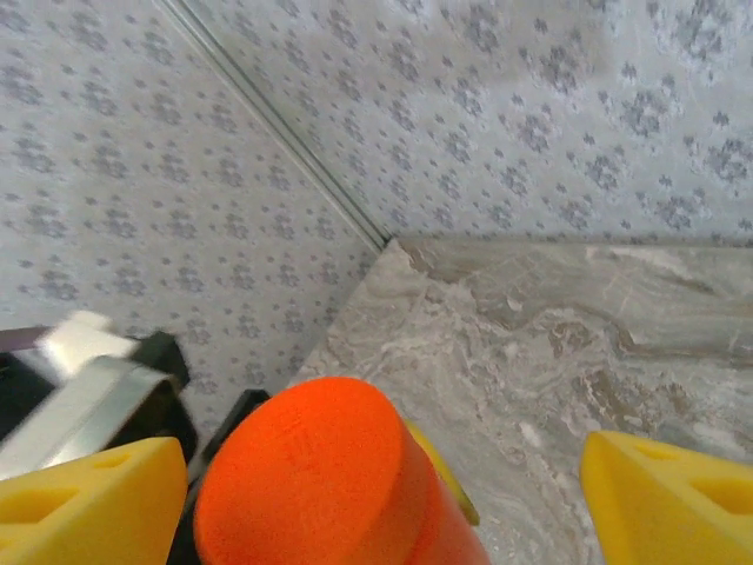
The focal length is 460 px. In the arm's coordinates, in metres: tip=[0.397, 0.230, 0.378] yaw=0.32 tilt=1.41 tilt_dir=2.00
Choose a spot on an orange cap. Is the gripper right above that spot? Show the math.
Orange cap: at (322, 477)
Where the gripper would land: (383, 457)
Offset right in the picture ≈ -0.010 m
Offset up in the picture ≈ -0.003 m
Picture right, in the arm's axes = (cos(yaw), sin(yaw)) = (cos(0.32), sin(0.32)) = (0.949, 0.315)
Picture up, in the arm's axes = (-sin(yaw), cos(yaw)) = (-0.315, 0.949)
Move = offset right × picture right + offset up × picture up = -0.010 × (0.949, 0.315) + (-0.003) × (-0.315, 0.949) = (-0.009, -0.006) m
New position = tip + move = (0.397, 0.230) + (-0.009, -0.006) = (0.388, 0.224) m
Distance to move = √((-0.009)² + (-0.006)²) = 0.011 m
Lined up (within 0.02 m)? 0.011 < 0.02, so yes
